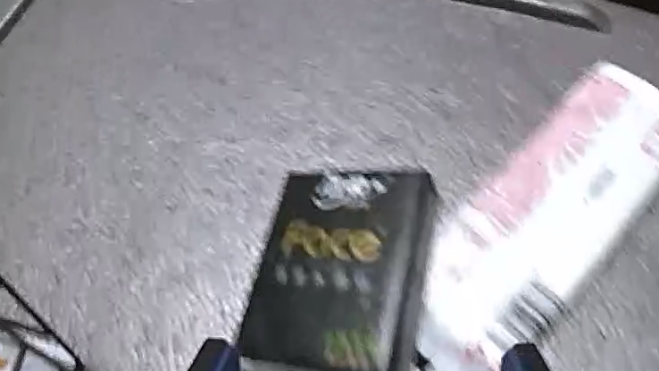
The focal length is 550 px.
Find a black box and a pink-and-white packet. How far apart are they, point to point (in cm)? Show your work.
Black box: at (340, 284), depth ≈ 13.9 cm
Pink-and-white packet: at (560, 226), depth ≈ 16.2 cm
Gap in the image plane ≈ 6.8 cm
Depth gap = 16.2 − 13.9 = 2.3 cm
Straight-line distance = √(gap in the image plane² + depth gap²) = √(6.8² + 2.3²) = 7.2 cm
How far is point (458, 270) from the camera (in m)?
0.16
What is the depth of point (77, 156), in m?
0.19
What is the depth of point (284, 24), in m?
0.21
